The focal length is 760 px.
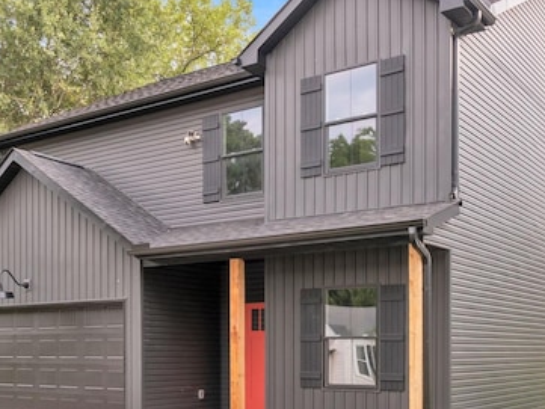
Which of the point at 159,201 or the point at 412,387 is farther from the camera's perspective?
the point at 159,201

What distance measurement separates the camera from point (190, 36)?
1231 inches

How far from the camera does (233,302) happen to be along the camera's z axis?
10790mm

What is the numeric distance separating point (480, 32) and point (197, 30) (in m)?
21.3

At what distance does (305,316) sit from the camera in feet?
35.7

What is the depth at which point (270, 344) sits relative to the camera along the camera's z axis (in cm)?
1115

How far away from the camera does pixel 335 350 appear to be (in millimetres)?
10623

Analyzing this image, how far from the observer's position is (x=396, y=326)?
10119mm

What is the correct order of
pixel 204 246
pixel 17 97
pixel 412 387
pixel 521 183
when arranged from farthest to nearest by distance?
pixel 17 97 > pixel 521 183 > pixel 204 246 > pixel 412 387

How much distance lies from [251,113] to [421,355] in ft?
17.5

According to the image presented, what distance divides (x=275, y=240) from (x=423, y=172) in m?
2.18

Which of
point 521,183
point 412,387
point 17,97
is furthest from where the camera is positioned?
point 17,97

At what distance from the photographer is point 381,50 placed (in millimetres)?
10861

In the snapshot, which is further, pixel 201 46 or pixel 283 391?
pixel 201 46

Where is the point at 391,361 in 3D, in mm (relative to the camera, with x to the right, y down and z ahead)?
(1568, 2069, 10073)

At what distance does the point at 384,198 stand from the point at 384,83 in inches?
63.1

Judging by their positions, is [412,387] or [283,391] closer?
[412,387]

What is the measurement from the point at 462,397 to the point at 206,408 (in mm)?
4615

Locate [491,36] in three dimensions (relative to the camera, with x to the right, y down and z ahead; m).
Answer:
(3.31, -2.53, 11.77)

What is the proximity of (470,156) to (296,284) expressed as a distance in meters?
3.04

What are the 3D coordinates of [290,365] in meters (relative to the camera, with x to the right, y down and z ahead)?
(0.26, 2.33, 10.95)

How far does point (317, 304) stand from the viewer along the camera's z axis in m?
10.8

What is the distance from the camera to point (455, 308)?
1040 centimetres
